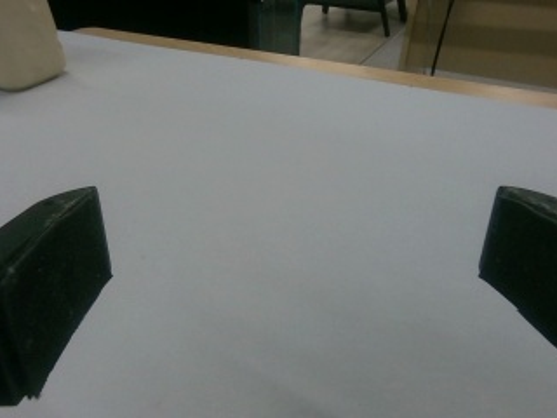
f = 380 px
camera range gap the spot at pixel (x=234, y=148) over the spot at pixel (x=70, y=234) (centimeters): 22
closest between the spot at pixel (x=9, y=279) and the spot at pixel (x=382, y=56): spot at pixel (x=9, y=279)
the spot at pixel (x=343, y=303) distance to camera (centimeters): 18
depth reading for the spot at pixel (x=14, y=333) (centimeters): 6
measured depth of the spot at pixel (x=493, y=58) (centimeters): 136
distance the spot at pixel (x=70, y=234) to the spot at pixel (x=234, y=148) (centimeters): 23
